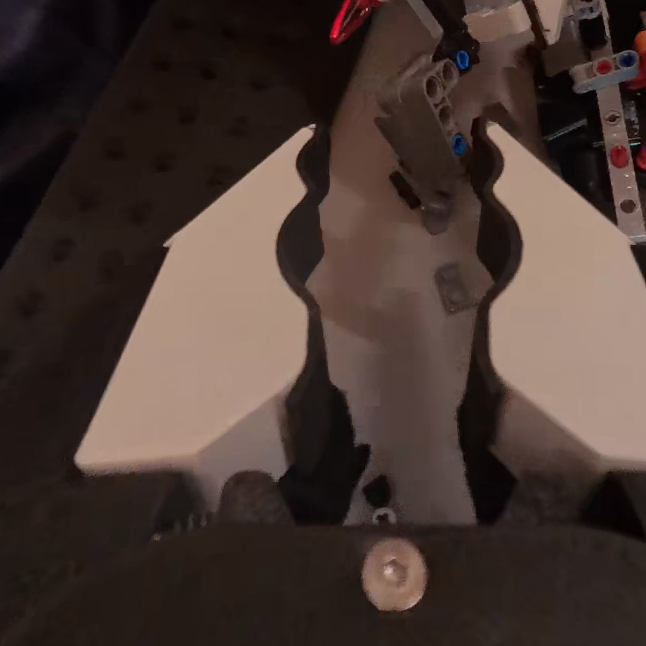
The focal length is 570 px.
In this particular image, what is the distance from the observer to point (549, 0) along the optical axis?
5.11 inches

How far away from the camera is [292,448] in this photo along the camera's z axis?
0.08 meters

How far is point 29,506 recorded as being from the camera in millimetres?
69

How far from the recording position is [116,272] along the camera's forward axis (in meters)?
0.22

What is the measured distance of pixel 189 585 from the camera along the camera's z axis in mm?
58

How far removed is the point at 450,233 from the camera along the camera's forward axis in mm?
207

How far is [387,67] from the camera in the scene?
0.735 feet
